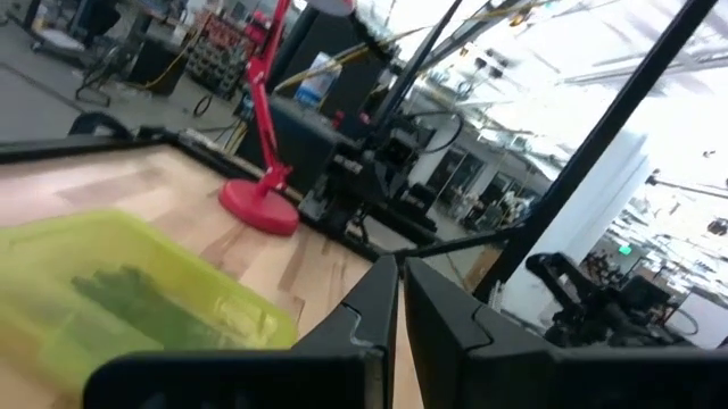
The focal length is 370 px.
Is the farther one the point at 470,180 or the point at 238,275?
the point at 470,180

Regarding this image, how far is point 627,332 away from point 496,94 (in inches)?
141.90

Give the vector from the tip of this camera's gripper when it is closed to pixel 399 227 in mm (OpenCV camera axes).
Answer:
(58, 20, 657)

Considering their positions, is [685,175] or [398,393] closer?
[398,393]

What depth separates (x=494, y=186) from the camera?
386.7 centimetres

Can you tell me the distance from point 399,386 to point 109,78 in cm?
339.8

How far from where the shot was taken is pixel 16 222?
0.28 meters

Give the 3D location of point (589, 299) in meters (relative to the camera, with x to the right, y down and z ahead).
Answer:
(0.412, 0.168, 0.675)

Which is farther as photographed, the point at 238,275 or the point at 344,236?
the point at 344,236

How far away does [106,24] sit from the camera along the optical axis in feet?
9.26

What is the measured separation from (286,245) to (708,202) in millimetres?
3891

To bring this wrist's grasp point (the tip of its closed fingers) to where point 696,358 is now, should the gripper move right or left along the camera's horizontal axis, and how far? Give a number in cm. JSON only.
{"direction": "right", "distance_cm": 2.1}

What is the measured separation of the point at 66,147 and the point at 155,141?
15.9 cm

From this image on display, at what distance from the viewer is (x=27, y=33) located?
2647 mm

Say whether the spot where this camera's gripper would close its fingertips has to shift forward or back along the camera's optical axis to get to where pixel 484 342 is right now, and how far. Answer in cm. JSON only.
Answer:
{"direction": "back", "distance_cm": 5.0}

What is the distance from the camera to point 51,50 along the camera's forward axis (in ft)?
8.65

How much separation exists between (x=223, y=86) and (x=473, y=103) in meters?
2.48

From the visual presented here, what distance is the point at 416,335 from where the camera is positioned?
0.09 meters

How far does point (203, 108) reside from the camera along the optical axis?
3262 millimetres

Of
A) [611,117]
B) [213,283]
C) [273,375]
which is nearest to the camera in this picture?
[273,375]

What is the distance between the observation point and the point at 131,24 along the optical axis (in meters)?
2.86

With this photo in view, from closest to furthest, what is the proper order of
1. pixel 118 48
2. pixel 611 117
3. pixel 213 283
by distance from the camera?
pixel 213 283, pixel 611 117, pixel 118 48

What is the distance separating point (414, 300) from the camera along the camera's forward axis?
0.09 meters

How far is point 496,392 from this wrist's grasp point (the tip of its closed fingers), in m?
0.06

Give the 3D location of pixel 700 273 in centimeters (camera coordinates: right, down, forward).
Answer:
(293.4, 56.8, 321.0)

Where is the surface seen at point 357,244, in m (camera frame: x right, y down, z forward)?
(-0.016, 0.061, 0.627)

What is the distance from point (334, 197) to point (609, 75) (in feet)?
12.62
